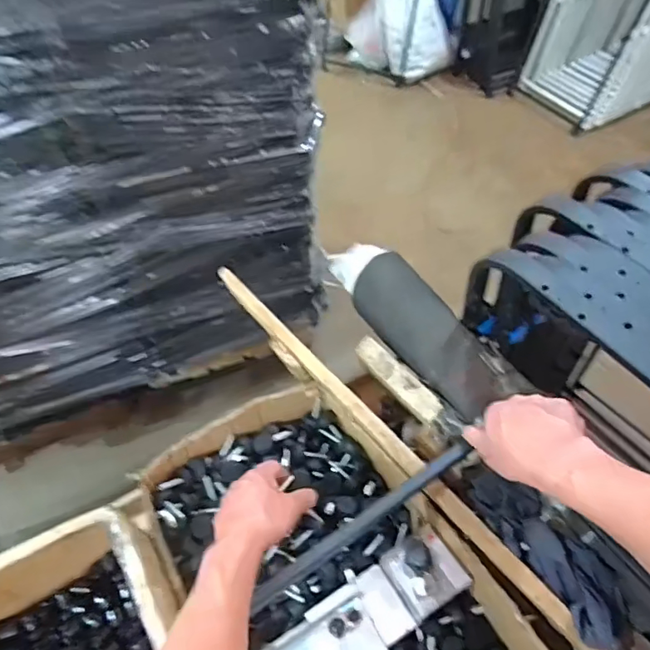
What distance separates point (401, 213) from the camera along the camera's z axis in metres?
2.594

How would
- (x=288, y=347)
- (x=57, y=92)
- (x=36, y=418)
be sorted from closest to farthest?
(x=288, y=347)
(x=57, y=92)
(x=36, y=418)

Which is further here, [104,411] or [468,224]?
[468,224]

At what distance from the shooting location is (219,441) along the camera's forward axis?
74.7 centimetres

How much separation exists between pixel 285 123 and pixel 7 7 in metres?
0.511

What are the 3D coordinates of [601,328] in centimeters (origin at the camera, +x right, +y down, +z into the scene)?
(28.9, 0.4, 53.6)

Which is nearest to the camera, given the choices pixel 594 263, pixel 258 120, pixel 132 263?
pixel 594 263

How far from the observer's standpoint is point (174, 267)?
49.94 inches

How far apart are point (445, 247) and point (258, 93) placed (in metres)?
1.614

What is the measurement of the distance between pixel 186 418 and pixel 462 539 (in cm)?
127.1

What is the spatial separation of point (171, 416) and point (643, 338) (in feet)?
4.898

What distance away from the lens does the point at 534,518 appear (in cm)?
60.6

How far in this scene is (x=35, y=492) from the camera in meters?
1.595

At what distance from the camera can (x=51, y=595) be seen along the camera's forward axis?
66.2cm

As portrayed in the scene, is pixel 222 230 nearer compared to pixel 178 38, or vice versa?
pixel 178 38

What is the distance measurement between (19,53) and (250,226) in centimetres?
58.1

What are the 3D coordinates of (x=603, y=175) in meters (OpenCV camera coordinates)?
(0.409, -0.220, 0.756)

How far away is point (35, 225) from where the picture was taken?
101.2 centimetres

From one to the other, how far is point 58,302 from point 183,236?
33.0 cm

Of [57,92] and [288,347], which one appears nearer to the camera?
[288,347]

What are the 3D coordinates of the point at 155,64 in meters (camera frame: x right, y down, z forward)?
(-0.298, -0.460, 0.905)

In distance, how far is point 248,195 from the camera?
119.8 centimetres

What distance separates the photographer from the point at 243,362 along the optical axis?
5.416 ft
